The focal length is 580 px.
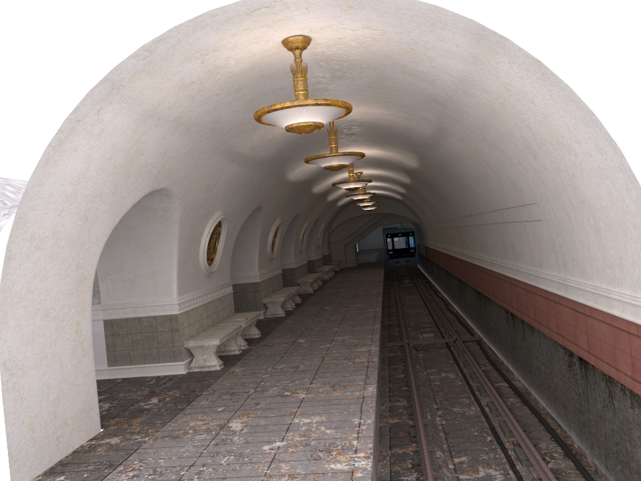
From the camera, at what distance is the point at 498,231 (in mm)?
10824

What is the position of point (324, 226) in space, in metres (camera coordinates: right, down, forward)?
(0.20, -0.71, 28.82)

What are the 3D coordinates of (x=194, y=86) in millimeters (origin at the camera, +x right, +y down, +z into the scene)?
(-1352, -1647, 6260)

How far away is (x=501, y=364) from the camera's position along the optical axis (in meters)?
12.2

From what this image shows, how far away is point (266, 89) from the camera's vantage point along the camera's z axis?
24.3 ft

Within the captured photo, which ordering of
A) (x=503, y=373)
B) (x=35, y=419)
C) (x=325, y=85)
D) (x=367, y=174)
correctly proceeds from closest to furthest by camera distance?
(x=35, y=419) → (x=325, y=85) → (x=503, y=373) → (x=367, y=174)

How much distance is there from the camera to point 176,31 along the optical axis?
4.95 meters

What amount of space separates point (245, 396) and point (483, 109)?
15.2ft

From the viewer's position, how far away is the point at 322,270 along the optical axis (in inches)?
1075

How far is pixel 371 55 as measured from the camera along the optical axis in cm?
642

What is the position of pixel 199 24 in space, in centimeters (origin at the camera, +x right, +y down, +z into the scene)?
(-104, -185, 500)

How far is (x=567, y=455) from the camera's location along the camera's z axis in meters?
7.17

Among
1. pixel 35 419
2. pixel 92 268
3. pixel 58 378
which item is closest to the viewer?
pixel 35 419

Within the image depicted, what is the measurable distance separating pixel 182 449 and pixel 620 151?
4.82 meters

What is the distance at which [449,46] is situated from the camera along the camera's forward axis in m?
5.39

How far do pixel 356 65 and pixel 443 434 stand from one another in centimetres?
552

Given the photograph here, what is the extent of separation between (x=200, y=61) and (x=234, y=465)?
152 inches

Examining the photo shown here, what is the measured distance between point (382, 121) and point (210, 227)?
359 centimetres

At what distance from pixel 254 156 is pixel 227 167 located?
88 centimetres

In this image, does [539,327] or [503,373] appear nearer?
[539,327]

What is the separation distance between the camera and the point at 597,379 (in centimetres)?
665

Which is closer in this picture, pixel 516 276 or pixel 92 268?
pixel 92 268
